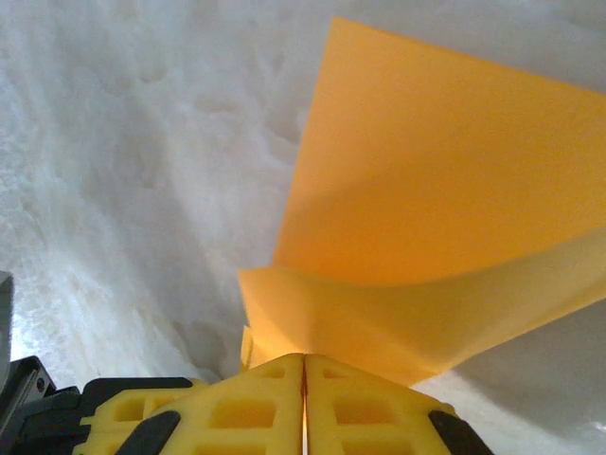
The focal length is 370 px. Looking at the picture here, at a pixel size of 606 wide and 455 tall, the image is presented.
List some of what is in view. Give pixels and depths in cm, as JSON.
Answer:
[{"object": "orange paper sheet", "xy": [417, 228], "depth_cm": 8.8}]

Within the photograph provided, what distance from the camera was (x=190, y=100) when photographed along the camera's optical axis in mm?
135

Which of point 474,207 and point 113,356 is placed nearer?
point 474,207

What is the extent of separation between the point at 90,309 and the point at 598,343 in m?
0.275

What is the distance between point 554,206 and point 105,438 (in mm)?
143

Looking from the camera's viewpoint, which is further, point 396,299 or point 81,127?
point 81,127

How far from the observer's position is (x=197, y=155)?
139mm

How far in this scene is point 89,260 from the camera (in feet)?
0.766

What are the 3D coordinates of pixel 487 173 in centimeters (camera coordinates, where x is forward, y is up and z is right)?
(7.5, 1.2, 3.7)

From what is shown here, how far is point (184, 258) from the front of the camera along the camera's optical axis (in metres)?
0.161

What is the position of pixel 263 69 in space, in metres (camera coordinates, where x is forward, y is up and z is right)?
(0.110, 0.048, -0.012)

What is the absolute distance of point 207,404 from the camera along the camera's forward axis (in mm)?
66

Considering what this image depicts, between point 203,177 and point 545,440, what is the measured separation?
0.127m

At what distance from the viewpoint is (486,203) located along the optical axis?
0.077 meters

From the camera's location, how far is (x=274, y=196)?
0.119 m

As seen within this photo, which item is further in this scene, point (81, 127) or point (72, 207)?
point (72, 207)

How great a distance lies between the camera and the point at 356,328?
10.1cm

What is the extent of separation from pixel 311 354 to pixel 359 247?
0.030 m
